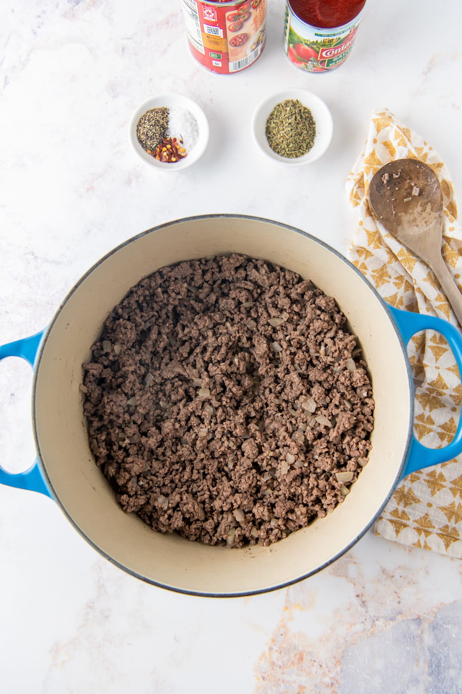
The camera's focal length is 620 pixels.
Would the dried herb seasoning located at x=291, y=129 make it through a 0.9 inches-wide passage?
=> no
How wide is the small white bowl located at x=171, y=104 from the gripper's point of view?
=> 2.8 inches
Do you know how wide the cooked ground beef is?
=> 9.5 inches
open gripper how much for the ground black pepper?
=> 1.1 inches
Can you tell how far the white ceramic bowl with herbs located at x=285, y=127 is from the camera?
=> 22.2 inches
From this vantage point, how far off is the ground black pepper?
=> 22.3 inches
